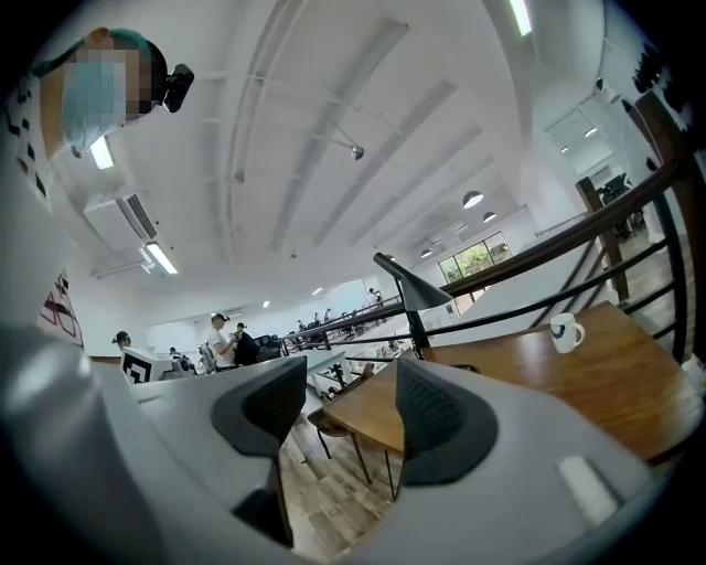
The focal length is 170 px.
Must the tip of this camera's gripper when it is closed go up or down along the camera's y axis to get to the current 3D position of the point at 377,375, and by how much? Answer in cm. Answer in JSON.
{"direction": "down", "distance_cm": 52.9}

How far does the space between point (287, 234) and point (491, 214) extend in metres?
7.72

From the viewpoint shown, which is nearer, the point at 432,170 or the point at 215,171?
the point at 215,171

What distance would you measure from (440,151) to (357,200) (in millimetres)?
2640

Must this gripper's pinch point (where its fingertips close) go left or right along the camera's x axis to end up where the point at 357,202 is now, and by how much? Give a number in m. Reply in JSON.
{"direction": "right", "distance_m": 0.335}

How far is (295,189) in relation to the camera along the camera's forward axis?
3.47 metres

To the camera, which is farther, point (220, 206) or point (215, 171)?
point (220, 206)

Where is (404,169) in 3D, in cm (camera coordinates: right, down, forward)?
(152.1, -291.5, 381.8)

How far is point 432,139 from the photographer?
300.7cm

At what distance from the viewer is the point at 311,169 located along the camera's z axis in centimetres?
300.6

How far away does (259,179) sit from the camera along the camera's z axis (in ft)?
9.25

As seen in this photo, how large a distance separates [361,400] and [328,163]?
12.910ft

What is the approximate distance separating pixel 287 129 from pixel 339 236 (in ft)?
13.51

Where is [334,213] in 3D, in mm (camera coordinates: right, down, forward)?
(-369, -2020, 4898)

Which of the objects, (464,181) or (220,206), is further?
(464,181)

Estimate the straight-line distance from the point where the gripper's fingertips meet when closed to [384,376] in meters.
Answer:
0.93

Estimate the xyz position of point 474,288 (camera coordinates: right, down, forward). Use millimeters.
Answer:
(689, 50, 767)

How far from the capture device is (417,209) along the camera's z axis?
5555mm

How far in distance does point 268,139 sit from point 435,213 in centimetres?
612.2

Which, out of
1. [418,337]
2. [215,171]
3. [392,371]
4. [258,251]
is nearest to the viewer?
[392,371]

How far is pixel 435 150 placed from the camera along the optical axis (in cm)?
333.1

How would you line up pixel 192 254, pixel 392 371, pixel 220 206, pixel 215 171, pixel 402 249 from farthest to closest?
pixel 402 249 → pixel 192 254 → pixel 220 206 → pixel 215 171 → pixel 392 371

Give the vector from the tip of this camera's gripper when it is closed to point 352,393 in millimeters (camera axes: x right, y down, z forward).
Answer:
(37, 553, 678)

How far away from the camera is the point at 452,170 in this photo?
12.861ft

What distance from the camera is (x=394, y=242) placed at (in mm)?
7440

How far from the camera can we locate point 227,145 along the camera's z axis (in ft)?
5.72

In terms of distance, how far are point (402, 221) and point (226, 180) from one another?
18.777 feet
